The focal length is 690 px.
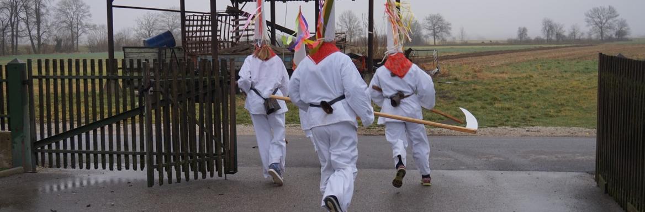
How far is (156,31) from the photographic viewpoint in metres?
46.9

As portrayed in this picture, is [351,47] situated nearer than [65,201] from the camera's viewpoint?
No

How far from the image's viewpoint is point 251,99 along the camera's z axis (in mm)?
8000

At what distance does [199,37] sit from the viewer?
72.8 feet

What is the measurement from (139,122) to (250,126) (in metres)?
6.94

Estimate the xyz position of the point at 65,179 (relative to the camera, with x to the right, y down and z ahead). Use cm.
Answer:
(-297, 85, 803)

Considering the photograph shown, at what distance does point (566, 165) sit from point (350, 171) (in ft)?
14.2

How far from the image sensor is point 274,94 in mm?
8078

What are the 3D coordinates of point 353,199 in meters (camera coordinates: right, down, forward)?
(0.31, 0.96, 7.11)

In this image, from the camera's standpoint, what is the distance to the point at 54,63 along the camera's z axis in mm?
8125

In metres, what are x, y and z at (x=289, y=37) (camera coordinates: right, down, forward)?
(-0.38, -0.78, 7.96)

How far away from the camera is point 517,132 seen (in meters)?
13.6

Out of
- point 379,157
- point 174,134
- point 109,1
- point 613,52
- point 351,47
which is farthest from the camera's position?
point 613,52

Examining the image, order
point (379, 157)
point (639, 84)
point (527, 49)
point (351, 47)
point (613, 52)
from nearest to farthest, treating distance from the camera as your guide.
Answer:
point (639, 84) < point (379, 157) < point (351, 47) < point (613, 52) < point (527, 49)

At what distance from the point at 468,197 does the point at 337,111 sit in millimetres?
1970

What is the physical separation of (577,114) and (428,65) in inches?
758

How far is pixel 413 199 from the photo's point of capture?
716 centimetres

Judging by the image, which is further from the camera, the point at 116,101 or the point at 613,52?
the point at 613,52

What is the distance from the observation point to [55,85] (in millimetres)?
8305

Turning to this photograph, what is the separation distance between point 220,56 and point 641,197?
619 inches

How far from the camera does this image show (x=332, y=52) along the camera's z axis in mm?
6203

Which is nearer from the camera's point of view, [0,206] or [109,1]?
[0,206]

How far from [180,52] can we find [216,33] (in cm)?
403
